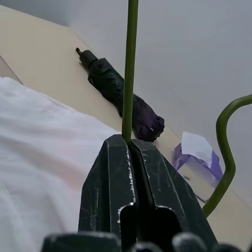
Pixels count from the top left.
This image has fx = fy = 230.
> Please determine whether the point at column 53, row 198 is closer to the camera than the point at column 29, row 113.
Yes
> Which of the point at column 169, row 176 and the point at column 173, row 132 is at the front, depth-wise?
point at column 169, row 176
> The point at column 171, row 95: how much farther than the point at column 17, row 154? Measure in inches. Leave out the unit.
15.9
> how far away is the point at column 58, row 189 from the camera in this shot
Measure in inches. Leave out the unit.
9.7
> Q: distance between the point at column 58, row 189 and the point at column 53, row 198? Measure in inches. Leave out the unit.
0.6
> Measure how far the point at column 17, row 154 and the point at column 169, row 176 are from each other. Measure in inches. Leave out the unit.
8.9
